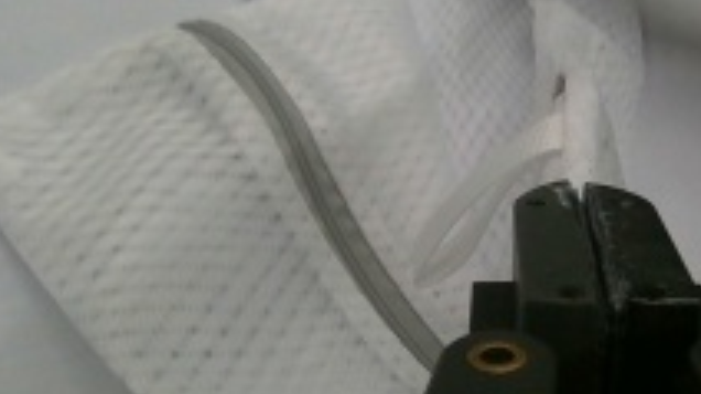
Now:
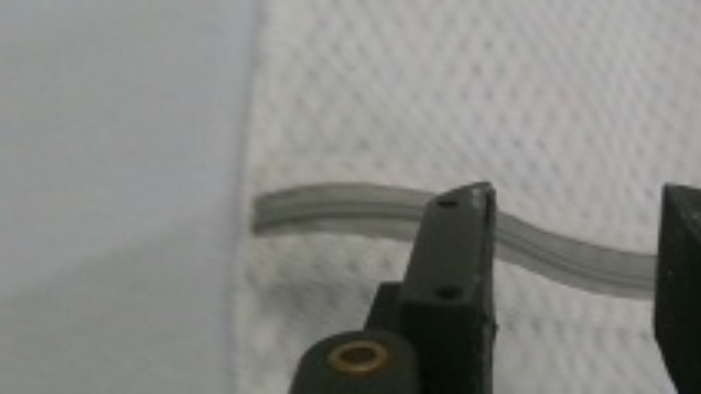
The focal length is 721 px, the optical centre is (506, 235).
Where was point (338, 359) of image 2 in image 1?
on the gripper
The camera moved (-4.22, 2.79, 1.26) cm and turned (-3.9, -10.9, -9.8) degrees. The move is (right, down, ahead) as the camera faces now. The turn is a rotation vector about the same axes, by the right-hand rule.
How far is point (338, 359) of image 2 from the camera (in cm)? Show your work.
In image 1: it moves with the camera, so can't triangulate
Depth ≈ 7.4 cm
